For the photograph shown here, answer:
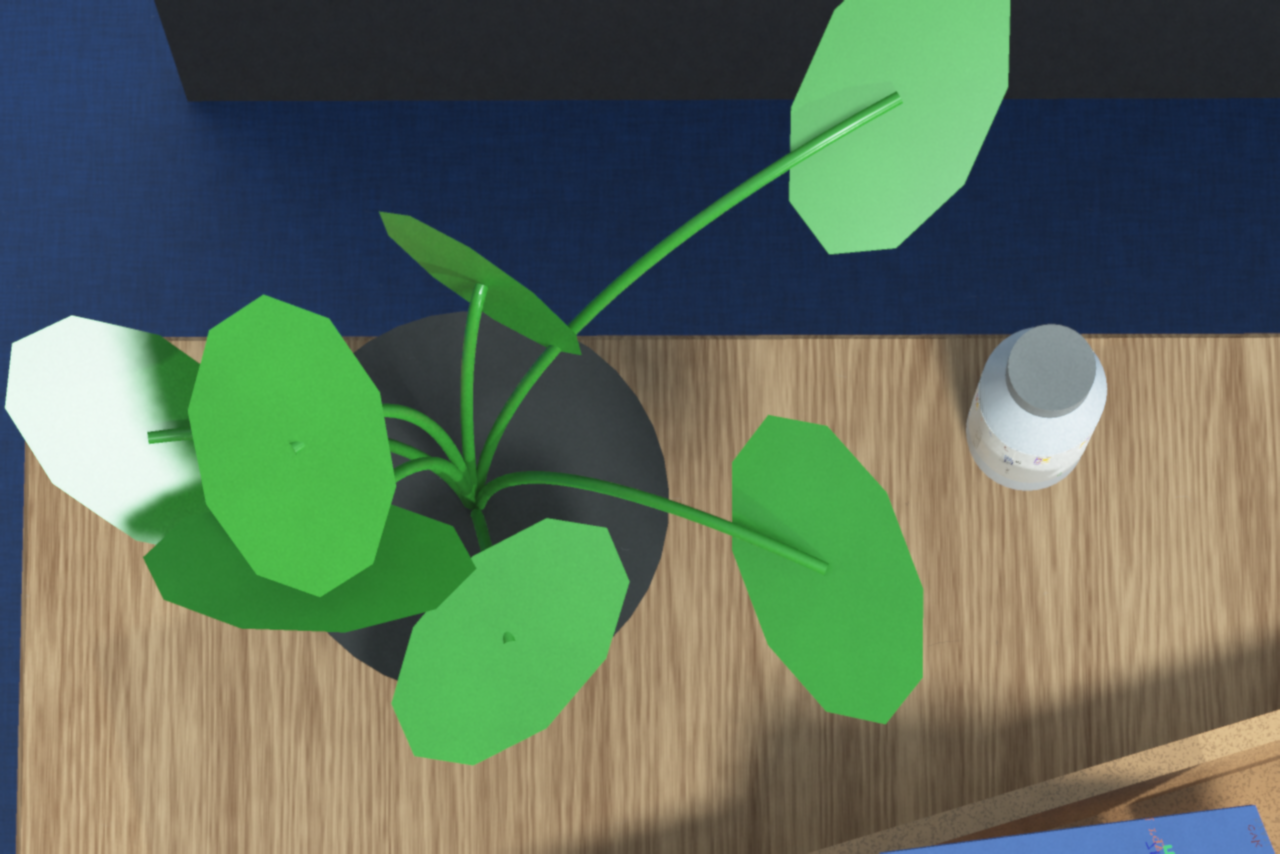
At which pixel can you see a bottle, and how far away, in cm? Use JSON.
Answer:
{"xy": [1036, 407], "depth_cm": 161.9}

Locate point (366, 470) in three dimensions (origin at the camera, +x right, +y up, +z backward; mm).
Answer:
(-77, -12, -1350)

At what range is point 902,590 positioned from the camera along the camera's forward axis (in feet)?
4.672

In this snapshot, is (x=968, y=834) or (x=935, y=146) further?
(x=968, y=834)

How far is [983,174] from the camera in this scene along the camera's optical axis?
2.479 m

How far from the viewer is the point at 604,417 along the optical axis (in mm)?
1607

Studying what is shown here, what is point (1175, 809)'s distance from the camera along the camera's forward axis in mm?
1696

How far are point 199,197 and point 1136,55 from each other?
48.9cm

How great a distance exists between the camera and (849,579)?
143.1cm

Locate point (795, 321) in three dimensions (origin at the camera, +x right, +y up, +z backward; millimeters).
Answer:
(80, 54, -2463)

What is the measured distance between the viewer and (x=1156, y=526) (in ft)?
5.644

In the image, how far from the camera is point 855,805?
5.575 feet

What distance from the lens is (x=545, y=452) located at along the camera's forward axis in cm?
160.4

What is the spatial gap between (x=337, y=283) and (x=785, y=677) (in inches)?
31.61

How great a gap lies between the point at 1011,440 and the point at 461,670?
0.231 metres

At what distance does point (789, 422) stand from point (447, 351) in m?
0.212

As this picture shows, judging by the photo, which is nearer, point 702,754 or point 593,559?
point 593,559
